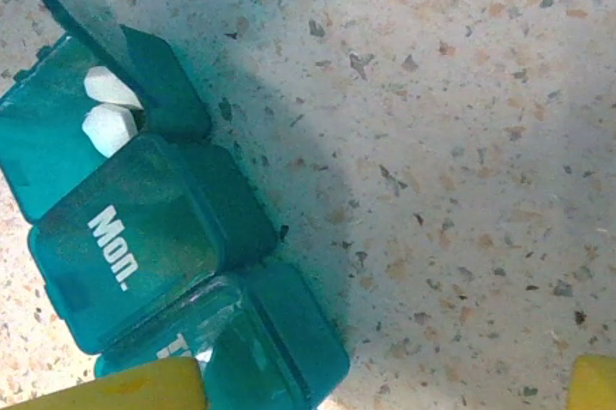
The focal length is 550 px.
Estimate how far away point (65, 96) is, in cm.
11.5
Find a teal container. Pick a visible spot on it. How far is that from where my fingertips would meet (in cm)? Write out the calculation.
Where the fingertips would meet: at (385, 385), depth ≈ 9.3 cm
Teal container: at (167, 217), depth ≈ 9.7 cm
Forward = object depth − fingertip depth = 9.7 − 9.3 = 0.4 cm
Right of the fingertips ≈ -3.8 cm
Down from the fingertips ≈ -2.8 cm
Total distance = √(forward² + right² + down²) = √(0.4² + (-3.8)² + (-2.8)²) = 4.7 cm
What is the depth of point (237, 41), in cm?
11.8
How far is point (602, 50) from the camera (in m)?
0.10
